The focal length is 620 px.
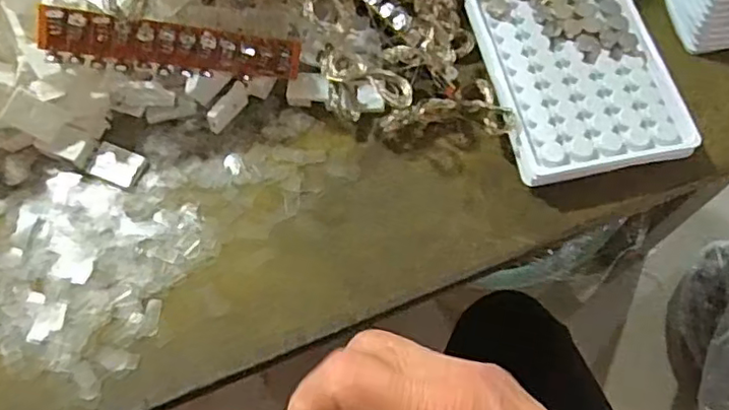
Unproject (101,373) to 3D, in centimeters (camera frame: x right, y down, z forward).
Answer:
(-12.1, 7.7, 29.7)

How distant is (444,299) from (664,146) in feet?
1.020

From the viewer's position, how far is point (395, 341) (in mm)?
248

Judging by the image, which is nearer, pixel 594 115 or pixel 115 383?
pixel 115 383

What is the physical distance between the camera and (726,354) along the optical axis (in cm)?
90.6

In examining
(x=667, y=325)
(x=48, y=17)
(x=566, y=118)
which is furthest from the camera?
(x=667, y=325)

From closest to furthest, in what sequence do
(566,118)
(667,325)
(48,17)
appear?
(48,17), (566,118), (667,325)

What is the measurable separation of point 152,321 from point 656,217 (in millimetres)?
740

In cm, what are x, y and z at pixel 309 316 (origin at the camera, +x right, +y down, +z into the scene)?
(-2.6, 5.3, 30.5)

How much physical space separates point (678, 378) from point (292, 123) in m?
0.888

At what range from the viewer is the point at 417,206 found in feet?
1.068

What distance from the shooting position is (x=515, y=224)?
0.322 metres

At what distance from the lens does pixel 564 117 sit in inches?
12.88

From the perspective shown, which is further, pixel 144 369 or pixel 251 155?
pixel 251 155

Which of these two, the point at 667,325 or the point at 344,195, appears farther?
the point at 667,325

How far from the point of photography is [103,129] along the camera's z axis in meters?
0.341

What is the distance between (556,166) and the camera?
318mm

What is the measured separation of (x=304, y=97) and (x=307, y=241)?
8.3 cm

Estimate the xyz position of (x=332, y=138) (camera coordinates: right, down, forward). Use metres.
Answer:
(-0.018, -0.037, 0.346)

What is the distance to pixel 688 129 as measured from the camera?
32.3cm

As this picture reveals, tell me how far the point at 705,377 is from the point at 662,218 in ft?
0.891

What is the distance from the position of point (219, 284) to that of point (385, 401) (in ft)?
0.429

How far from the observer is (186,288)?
314mm
